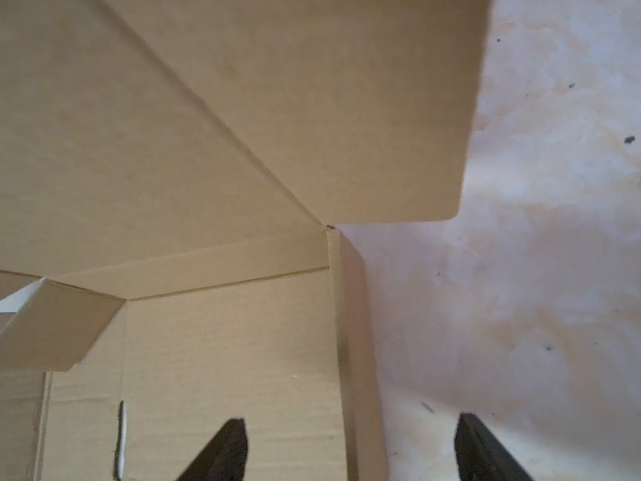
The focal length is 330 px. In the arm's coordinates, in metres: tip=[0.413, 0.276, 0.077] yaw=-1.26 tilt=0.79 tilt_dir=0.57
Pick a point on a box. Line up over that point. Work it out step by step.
Box: pixel (134, 130)
Spot straight below the gripper: (355, 429)
Error right in the image ≈ -0.022 m
Error up in the image ≈ 0.057 m
Image right, in the arm's axes = (cos(yaw), sin(yaw)) = (cos(-1.26), sin(-1.26)) = (0.306, -0.952)
Image up, in the arm's axes = (-sin(yaw), cos(yaw)) = (0.952, 0.306)
Move = error right × image right + error up × image up = -0.022 × (0.306, -0.952) + 0.057 × (0.952, 0.306) = (0.048, 0.038) m
New position = tip + move = (0.413, 0.276) + (0.048, 0.038) = (0.461, 0.314) m
Distance to move = √(0.048² + 0.038²) = 0.061 m
Lined up before moving (within 0.02 m)? 0.061 ≥ 0.02, so no
